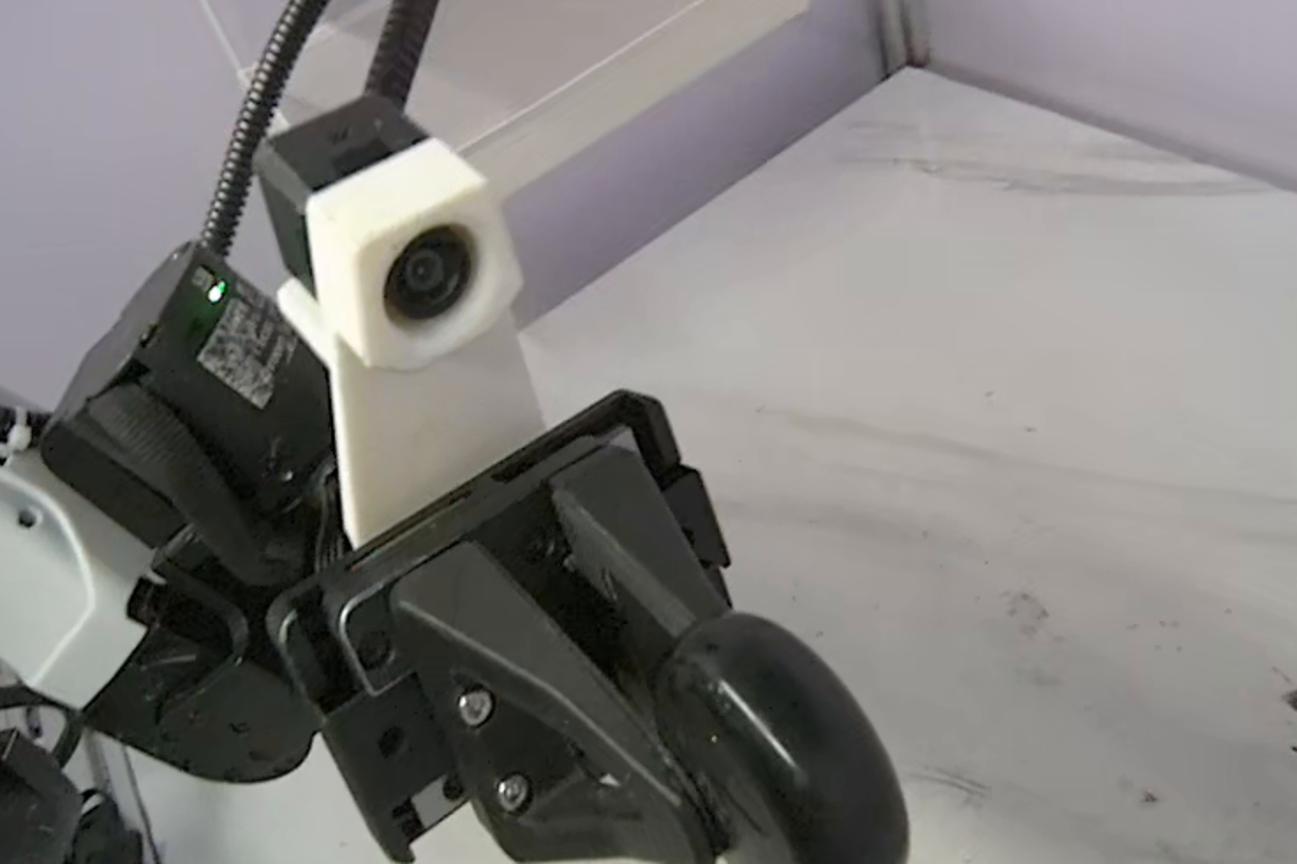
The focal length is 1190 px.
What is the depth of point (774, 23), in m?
0.722
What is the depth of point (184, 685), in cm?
34.9
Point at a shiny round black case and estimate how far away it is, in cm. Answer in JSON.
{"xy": [806, 803], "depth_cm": 17.3}
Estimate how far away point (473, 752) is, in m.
0.245
